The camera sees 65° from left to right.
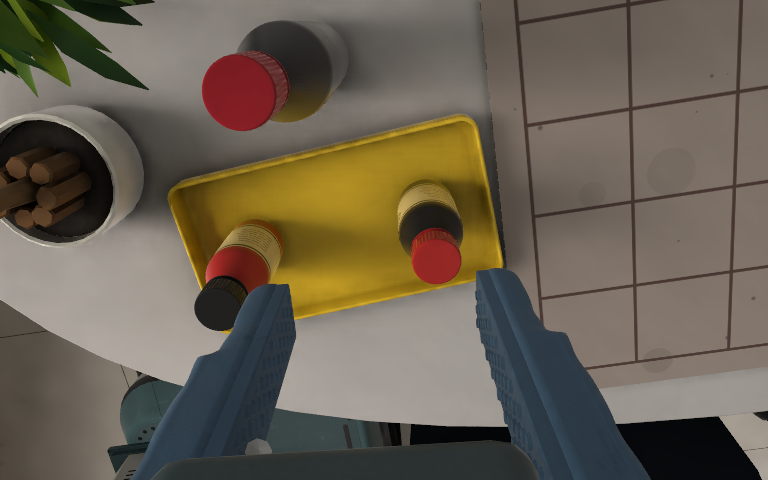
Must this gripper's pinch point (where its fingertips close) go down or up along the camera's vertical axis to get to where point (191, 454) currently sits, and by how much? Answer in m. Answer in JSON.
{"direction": "down", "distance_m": 0.017}

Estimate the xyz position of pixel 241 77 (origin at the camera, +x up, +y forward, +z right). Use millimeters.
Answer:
(59, 219, -52)

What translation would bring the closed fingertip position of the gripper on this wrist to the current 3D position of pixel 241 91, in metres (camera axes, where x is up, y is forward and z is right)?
(0.072, 0.053, -0.053)

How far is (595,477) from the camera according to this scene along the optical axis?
8.6 centimetres

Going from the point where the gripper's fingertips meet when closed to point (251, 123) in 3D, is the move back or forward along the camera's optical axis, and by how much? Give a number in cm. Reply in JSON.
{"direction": "forward", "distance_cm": 5.7}

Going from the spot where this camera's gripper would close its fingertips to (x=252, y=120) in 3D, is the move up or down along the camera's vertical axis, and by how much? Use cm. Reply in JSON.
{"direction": "up", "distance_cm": 6.3}

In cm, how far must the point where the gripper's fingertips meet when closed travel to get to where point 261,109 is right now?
9.7

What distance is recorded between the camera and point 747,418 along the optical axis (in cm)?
147.2

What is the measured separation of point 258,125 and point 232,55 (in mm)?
26

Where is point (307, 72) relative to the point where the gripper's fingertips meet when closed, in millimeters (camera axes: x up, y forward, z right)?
(96, 113, -36)

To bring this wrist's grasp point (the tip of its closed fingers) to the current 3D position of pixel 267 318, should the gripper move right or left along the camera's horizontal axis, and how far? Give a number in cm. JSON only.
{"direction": "left", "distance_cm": 2.8}

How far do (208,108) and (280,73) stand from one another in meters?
0.033

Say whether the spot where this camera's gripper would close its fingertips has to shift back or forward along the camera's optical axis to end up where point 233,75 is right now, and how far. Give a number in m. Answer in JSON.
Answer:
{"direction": "forward", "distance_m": 0.051}

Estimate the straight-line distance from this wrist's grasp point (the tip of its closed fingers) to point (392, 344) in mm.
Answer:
364

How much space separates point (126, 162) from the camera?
430 mm

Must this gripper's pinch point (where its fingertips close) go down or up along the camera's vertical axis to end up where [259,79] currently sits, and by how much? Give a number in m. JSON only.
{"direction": "up", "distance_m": 0.076}

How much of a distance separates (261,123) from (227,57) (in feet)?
0.085

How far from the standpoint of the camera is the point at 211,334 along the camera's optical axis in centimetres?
52.2

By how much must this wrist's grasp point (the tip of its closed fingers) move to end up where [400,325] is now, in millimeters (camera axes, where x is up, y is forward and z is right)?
(-56, 350, 14)

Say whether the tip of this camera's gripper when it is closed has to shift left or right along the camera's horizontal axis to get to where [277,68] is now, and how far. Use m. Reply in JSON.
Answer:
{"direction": "left", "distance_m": 0.042}
